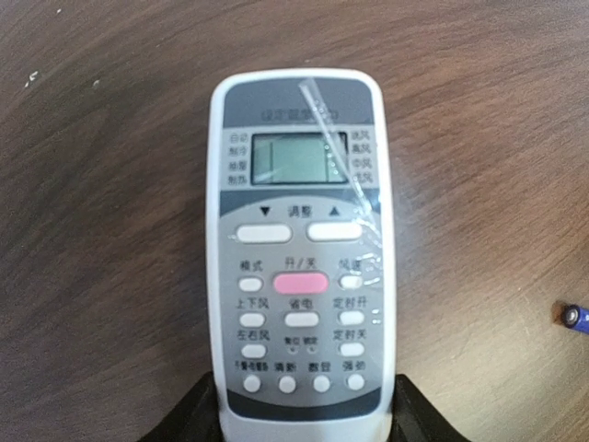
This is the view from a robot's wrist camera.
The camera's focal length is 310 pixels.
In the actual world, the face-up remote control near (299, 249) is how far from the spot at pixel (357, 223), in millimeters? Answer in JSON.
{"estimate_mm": 15}
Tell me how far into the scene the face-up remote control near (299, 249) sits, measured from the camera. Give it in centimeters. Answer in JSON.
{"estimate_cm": 7.3}
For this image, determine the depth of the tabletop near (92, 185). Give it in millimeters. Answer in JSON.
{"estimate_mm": 104}
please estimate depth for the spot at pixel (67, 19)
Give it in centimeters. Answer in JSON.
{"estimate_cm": 11.3}
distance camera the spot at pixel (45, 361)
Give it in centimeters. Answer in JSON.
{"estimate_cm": 9.9}
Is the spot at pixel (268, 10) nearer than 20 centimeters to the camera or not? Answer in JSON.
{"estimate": true}
